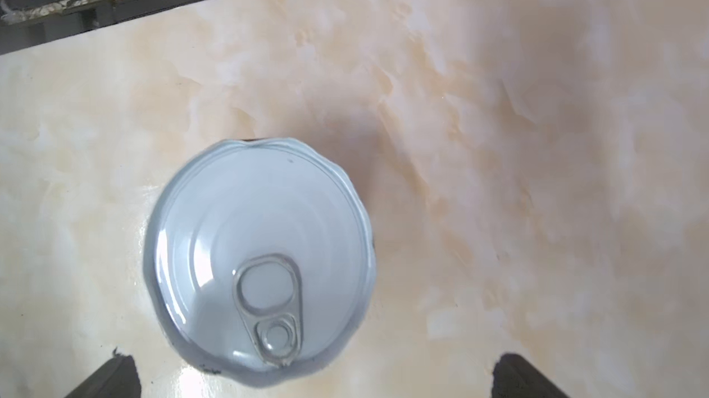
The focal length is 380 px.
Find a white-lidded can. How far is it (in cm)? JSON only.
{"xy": [257, 243], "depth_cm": 12.2}
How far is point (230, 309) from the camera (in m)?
0.121
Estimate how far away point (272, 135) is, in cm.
18.4
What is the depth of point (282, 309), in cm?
12.0
